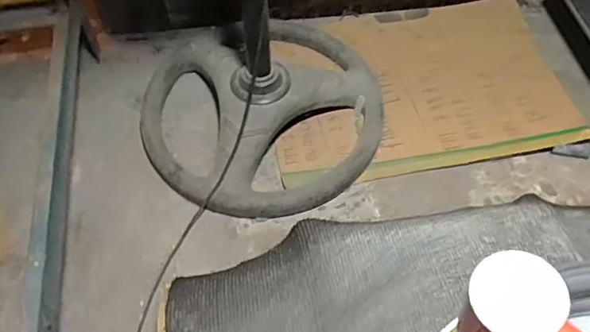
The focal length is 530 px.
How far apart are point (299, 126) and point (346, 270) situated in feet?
1.363

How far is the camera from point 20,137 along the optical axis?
3.004ft

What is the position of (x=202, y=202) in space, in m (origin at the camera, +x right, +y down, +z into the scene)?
(-0.142, 0.056, 0.806)

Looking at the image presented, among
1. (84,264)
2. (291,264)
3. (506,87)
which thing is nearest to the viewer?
(291,264)

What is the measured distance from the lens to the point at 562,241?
0.581 m

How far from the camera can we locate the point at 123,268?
2.523ft

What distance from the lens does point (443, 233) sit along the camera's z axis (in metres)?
0.588

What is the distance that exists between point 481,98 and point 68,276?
744 millimetres

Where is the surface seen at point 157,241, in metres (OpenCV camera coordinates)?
(-0.206, 0.113, 0.790)

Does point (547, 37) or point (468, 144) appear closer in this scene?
point (468, 144)

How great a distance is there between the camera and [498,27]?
40.93 inches

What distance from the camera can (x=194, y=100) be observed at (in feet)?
3.122

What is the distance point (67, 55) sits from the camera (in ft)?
2.677

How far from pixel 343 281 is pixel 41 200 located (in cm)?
40.0

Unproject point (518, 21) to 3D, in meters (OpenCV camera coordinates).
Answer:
(0.446, -0.289, 1.047)

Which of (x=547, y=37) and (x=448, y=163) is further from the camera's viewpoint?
(x=547, y=37)

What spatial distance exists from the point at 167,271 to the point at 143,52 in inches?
18.61

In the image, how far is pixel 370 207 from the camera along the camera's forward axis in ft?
2.736

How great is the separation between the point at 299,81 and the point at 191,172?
0.236m

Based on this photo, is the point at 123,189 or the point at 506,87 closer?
the point at 123,189

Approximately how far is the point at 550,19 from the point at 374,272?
0.776 m

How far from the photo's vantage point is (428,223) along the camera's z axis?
0.601m

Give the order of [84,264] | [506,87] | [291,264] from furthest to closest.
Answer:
[506,87], [84,264], [291,264]
